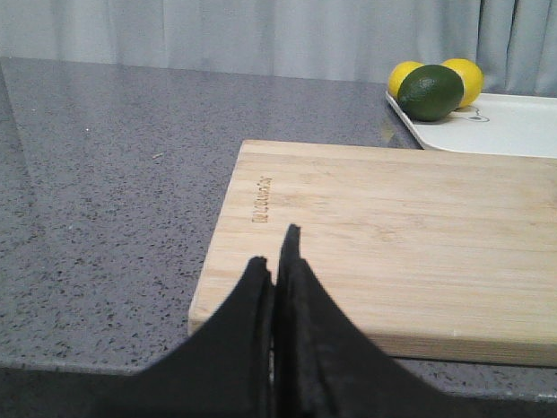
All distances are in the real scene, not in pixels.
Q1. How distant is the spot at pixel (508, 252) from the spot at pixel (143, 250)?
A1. 21.7 centimeters

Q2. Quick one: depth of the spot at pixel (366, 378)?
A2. 6.8 centimeters

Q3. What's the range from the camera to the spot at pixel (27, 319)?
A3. 21.6 centimeters

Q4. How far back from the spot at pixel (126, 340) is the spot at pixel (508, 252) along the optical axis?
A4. 5.4 centimeters

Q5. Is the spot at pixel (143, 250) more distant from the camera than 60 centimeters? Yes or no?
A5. no

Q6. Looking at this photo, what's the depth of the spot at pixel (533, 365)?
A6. 20.4 centimeters

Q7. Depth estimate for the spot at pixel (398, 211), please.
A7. 29.9 centimeters

